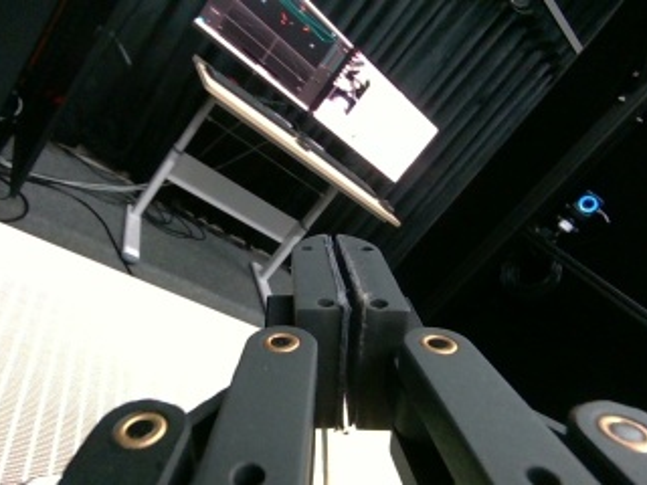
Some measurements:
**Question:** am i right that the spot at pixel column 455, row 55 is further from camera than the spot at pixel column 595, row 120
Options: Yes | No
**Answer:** Yes

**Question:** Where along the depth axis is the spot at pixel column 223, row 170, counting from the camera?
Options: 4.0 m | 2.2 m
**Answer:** 2.2 m

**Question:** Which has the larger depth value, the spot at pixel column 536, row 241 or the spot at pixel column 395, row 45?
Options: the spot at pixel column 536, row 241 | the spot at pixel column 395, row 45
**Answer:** the spot at pixel column 395, row 45

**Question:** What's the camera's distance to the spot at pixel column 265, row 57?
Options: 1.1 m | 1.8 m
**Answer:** 1.8 m

